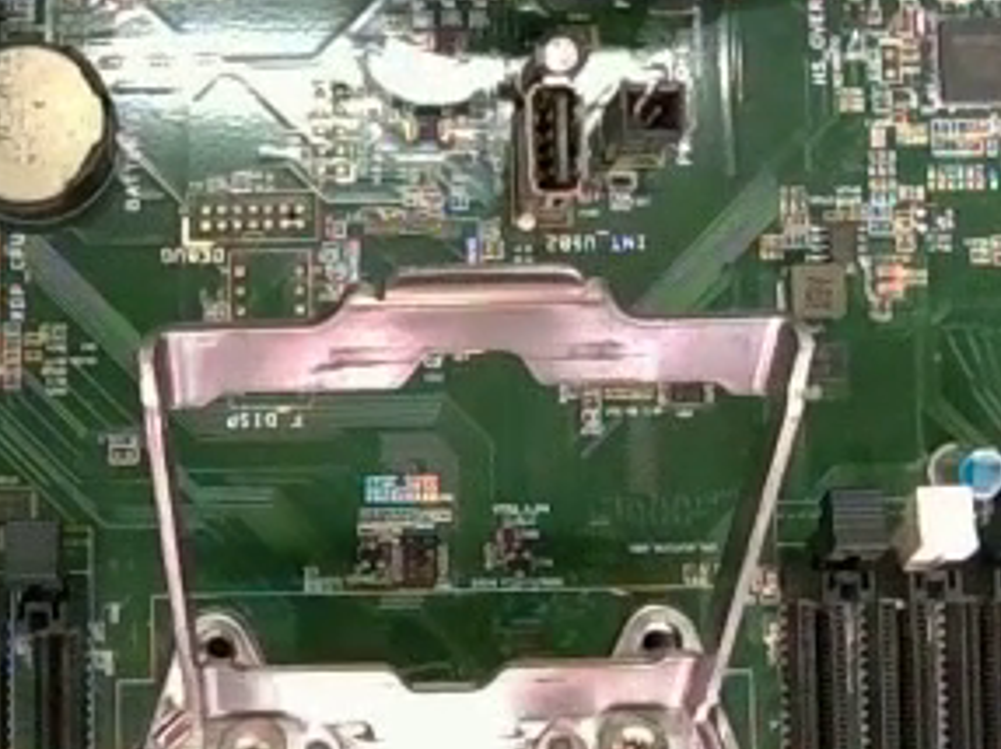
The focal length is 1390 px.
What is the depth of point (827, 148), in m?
0.178
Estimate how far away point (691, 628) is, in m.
0.174
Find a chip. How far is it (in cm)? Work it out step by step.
Pixel: (978, 47)
Opposite edges: (981, 19), (981, 106)
Size in pixels = 106 - 19 = 87 px
Actual size ≈ 1.1 cm
Distance from the camera = focal length · actual size / size in pixels = 1390 · 1.1 / 87 = 17.6 cm
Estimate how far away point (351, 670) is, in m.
0.163
